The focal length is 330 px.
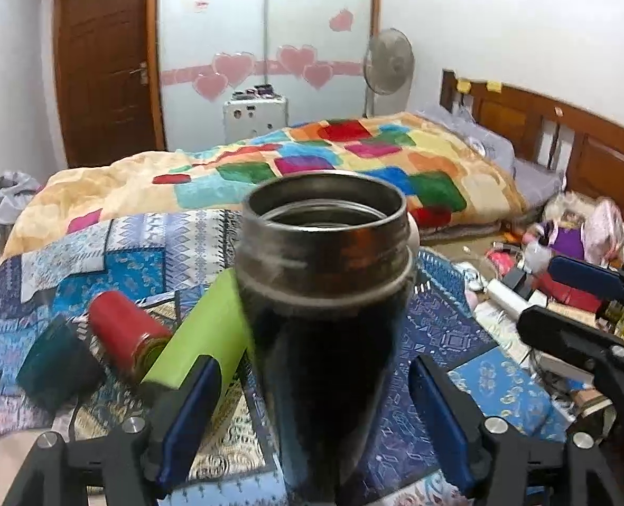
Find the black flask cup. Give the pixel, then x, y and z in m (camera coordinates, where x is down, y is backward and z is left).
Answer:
(324, 337), at (0.024, -0.089, -0.003)

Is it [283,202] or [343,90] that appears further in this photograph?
[343,90]

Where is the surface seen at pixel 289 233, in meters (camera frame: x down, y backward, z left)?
(-0.005, -0.079, 0.006)

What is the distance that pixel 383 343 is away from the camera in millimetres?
98

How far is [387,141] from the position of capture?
1058 mm

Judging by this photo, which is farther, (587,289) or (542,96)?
(542,96)

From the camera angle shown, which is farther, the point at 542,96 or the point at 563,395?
the point at 542,96

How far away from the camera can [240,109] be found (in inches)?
65.00

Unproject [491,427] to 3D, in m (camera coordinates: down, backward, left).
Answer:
(0.044, -0.065, -0.046)

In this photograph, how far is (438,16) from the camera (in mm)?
1395

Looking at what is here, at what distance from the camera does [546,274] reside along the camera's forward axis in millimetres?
612

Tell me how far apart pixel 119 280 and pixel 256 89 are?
5.295ft

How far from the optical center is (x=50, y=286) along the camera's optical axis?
47.5cm

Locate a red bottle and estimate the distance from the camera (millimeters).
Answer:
(128, 335), 251 millimeters

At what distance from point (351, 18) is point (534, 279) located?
213.0 cm

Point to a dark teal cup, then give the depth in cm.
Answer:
(57, 372), 21.8 cm

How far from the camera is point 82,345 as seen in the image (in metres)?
0.24

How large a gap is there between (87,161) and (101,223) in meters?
2.34

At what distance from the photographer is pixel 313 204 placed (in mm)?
114

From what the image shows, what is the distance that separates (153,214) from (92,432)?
1.452ft
